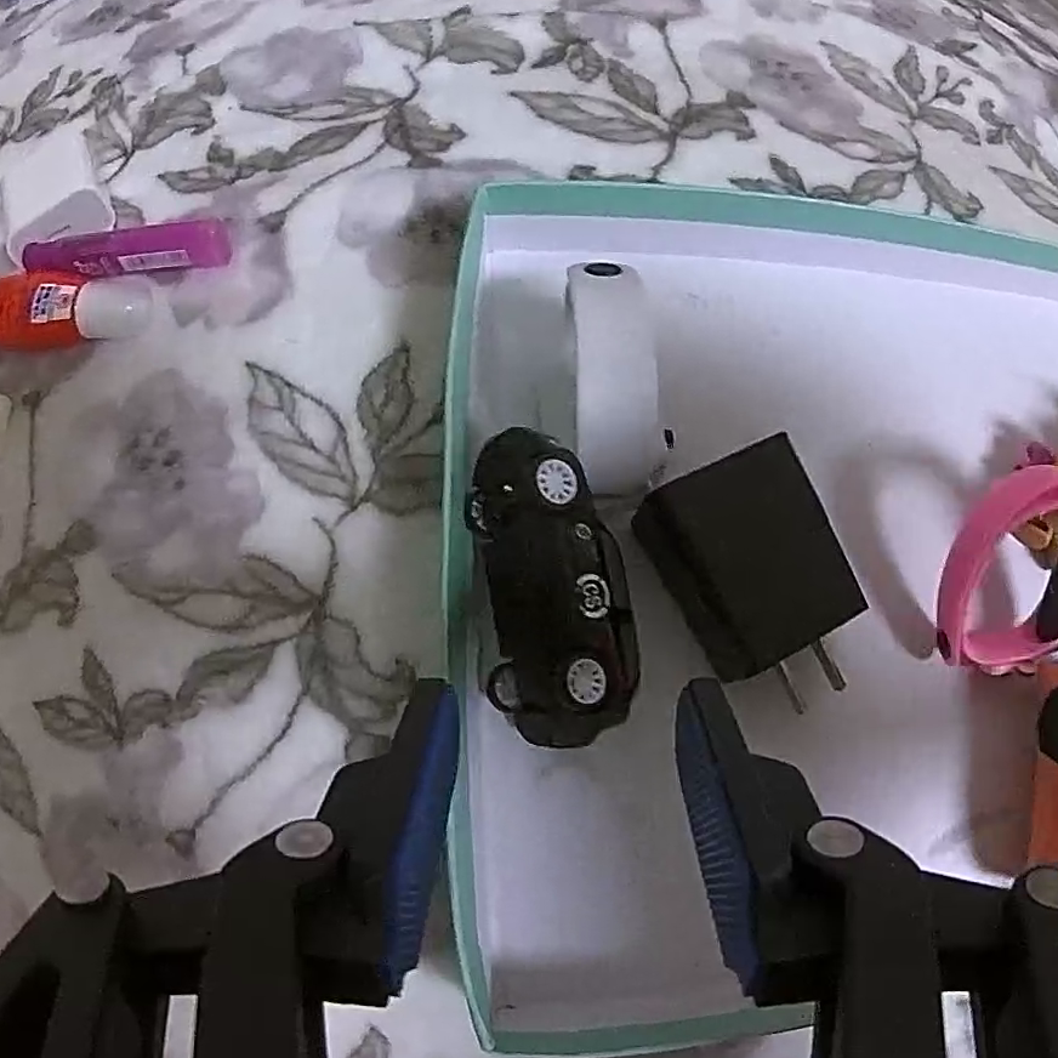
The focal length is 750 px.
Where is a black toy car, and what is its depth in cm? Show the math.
Pixel: (561, 598)
Edge pixels: (534, 430), (570, 746)
Apparent span = sqrt((570 - 534)^2 + (746 - 430)^2) = 318 px
Real span: about 7.2 cm
Depth = focal length * real span / apparent span = 750 * 7.2 / 318 = 17.0 cm
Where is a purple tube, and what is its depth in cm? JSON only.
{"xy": [189, 243], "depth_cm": 21.3}
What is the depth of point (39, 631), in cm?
18.2
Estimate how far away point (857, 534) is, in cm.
20.8
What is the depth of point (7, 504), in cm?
19.3
